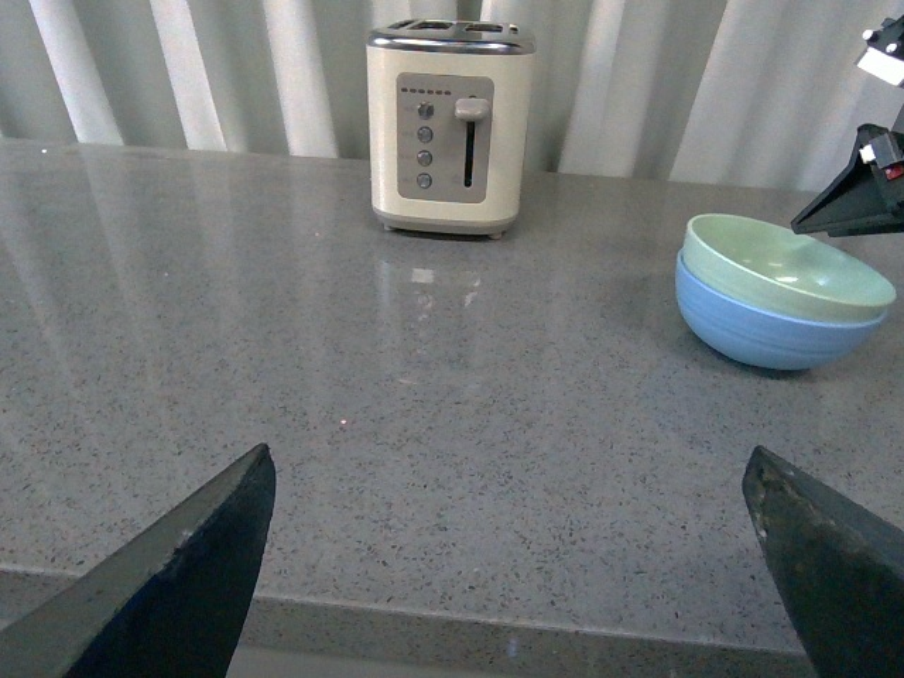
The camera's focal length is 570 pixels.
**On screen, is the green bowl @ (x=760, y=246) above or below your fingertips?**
Above

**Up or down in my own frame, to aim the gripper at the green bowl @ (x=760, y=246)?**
Down

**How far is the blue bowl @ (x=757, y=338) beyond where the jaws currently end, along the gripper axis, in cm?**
23.4 cm

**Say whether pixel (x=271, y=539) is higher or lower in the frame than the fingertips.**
Lower

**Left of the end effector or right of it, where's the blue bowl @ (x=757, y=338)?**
Right

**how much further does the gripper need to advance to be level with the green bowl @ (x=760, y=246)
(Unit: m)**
0.337 m

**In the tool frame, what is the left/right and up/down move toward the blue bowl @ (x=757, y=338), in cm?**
18.6 cm to the right and 10.4 cm down

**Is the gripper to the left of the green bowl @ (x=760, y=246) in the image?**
Yes

